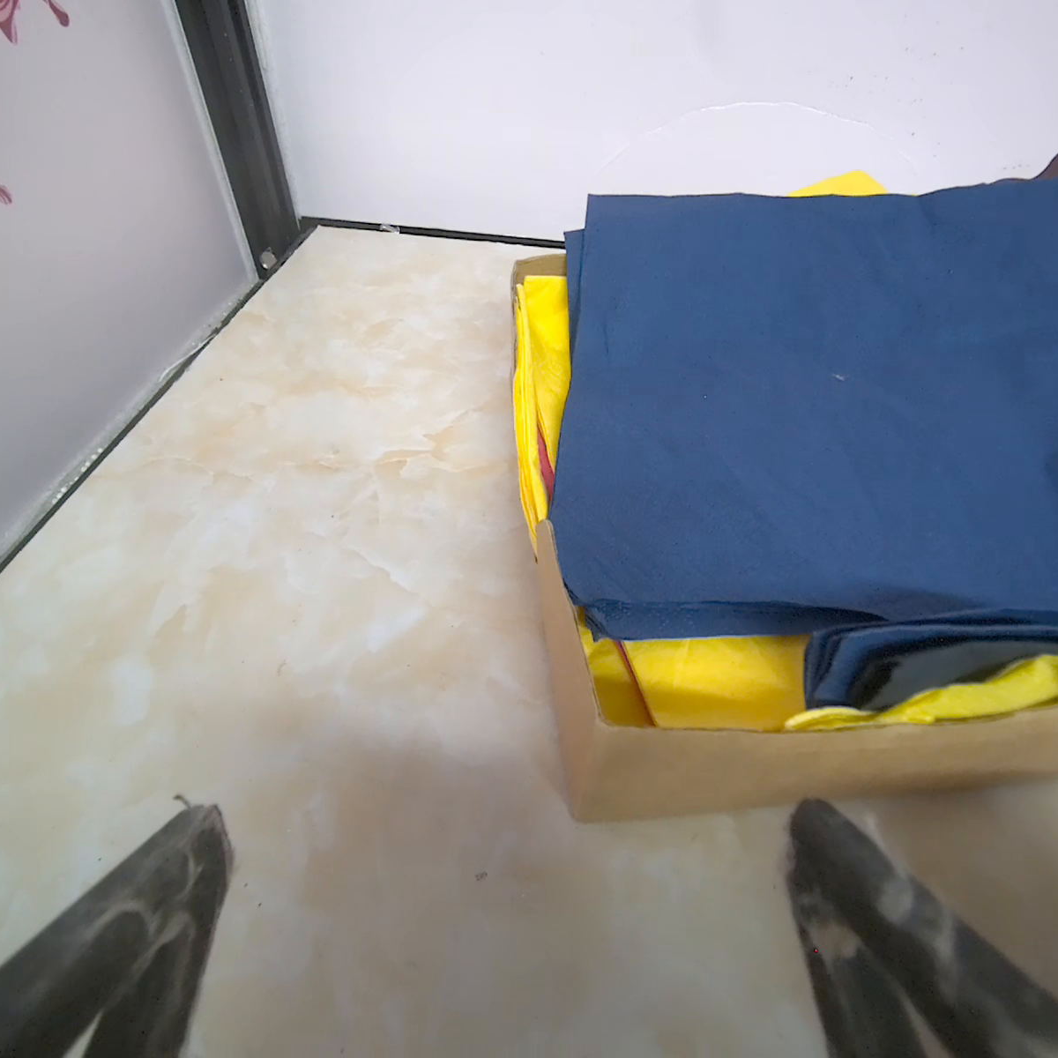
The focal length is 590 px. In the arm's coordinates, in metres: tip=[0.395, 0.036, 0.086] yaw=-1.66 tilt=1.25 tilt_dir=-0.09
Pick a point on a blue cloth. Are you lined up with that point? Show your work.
Blue cloth: at (868, 428)
Going straight down, the gripper lands at: (497, 954)
Error right in the image ≈ 0.134 m
Error up in the image ≈ 0.133 m
Image right, in the arm's axes = (cos(yaw), sin(yaw)) = (cos(-1.66), sin(-1.66)) = (-0.089, -0.996)
Image up, in the arm's axes = (-sin(yaw), cos(yaw)) = (0.996, -0.089)
Move = error right × image right + error up × image up = 0.134 × (-0.089, -0.996) + 0.133 × (0.996, -0.089) = (0.121, -0.145) m
Target = tip + move = (0.395, 0.036) + (0.121, -0.145) = (0.516, -0.109) m
Length of the move = √(0.121² + (-0.145)²) = 0.189 m
Lined up (within 0.02 m)? 0.189 ≥ 0.02, so no
